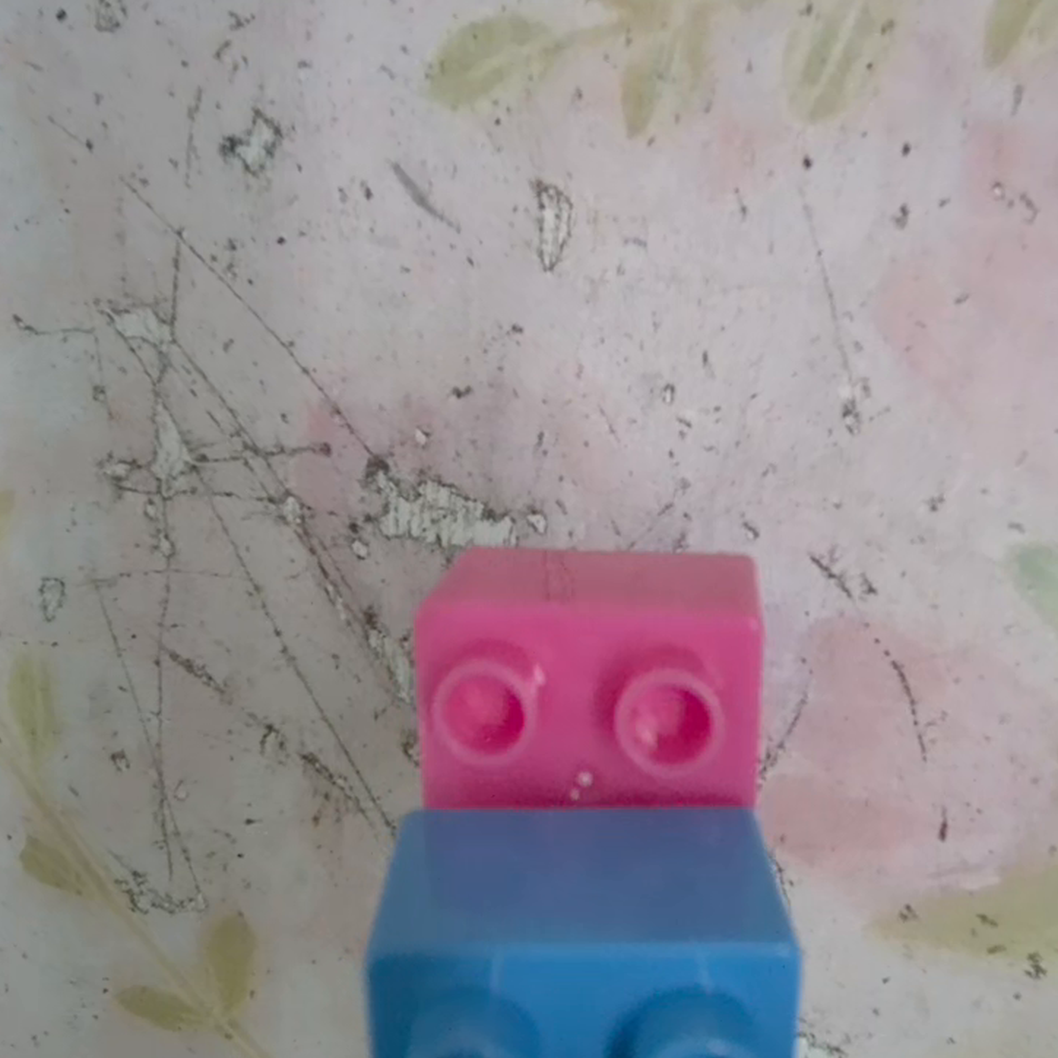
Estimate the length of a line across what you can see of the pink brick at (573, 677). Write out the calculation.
True size ≈ 3.0 cm
Edge pixels: (417, 679), (760, 676)
Size in the image = √((760 − 417)² + (679 − 676)²) = 343 px
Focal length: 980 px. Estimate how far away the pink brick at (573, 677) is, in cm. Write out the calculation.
Distance = focal length × true size / size in the image = 980 × 3.0 / 343 = 8.6 cm
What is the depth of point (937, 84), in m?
0.174
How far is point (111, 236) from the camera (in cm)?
21.0
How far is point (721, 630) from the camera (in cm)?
8.6
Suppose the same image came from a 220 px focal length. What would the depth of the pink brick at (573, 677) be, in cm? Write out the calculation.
Distance = focal length × true size / size in the image = 220 × 3.0 / 343 = 1.9 cm
